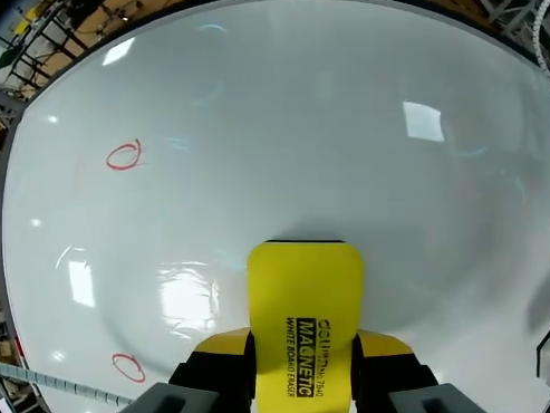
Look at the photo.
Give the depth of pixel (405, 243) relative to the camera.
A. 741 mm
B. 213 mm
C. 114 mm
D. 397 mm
C
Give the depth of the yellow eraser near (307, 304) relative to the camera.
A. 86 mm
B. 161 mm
A
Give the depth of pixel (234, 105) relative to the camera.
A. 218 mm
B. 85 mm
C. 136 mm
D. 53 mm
C
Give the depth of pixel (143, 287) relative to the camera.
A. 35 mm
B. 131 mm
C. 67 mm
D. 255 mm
B
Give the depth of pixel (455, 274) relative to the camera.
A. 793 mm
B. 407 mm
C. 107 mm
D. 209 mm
C
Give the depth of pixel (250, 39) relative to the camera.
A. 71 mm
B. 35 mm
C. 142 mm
C
